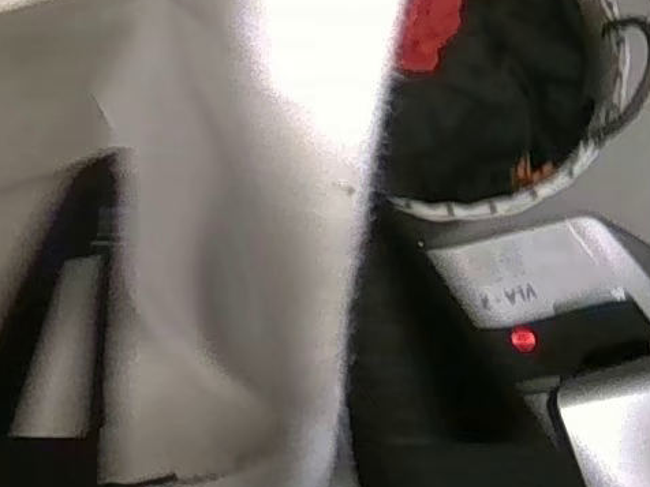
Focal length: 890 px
Prompt: Which of these two is further from the camera: point 428,165, point 583,429?
Response: Point 428,165.

Prompt: Which of these two is further from the camera: point 15,27, the laundry basket at 612,52?
Response: Point 15,27.

Prompt: Which of these two is further from the camera: point 26,195, the black garment at 496,104?
Response: Point 26,195.

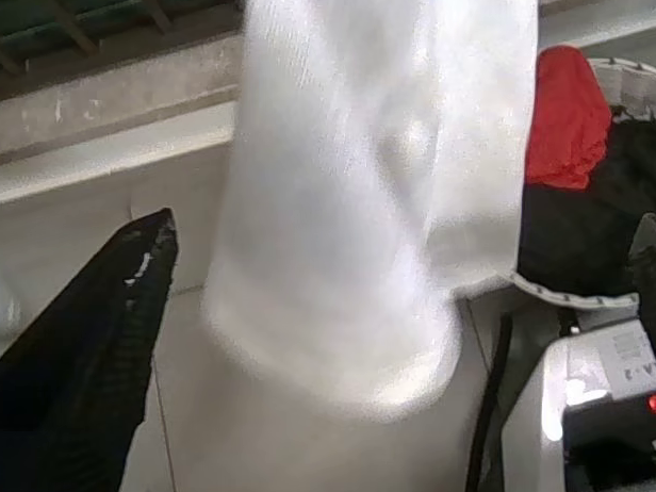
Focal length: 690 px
Prompt: Which of these two is further from the camera: the red cloth at 567,118, point 580,3?
Response: Point 580,3.

Prompt: Which of these two is further from the camera: point 171,7, the black garment at 620,199?
Response: Point 171,7.

Prompt: Which of these two is further from the camera: point 607,473, point 573,18?
Response: Point 573,18.

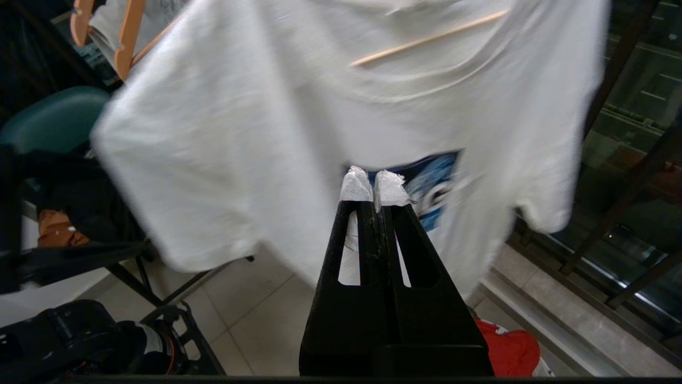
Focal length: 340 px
Prompt: Which of these two is further from the camera: point 625,281, point 530,265?
Response: Point 530,265.

Prompt: Which of these two is further from the camera: point 280,305, point 111,284?
Response: Point 111,284.

Prompt: Which of these two is further from the camera: point 276,331, point 526,261?
Response: Point 276,331.

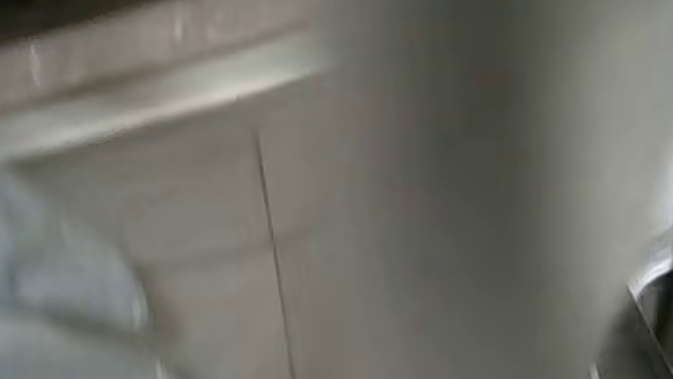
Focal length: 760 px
Prompt: Which of these two is further from the camera: point 116,241, point 78,17?
Response: Point 116,241.

Prompt: Which of these two is further from the camera: point 175,275, point 12,237?
Response: Point 175,275.

